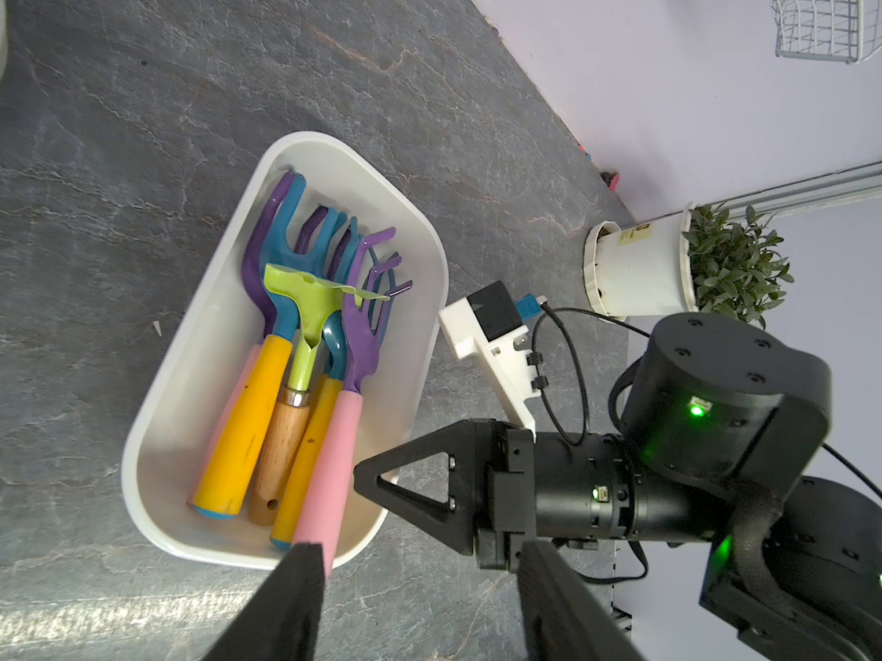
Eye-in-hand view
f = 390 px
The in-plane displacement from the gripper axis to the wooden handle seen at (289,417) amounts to 8 cm left and 7 cm down.
